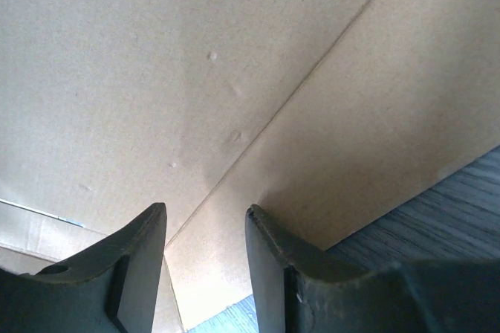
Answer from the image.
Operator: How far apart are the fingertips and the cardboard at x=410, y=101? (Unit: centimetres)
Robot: 9.2
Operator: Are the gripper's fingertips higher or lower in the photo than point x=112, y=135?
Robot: lower
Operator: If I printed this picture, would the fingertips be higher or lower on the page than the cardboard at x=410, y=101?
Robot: lower
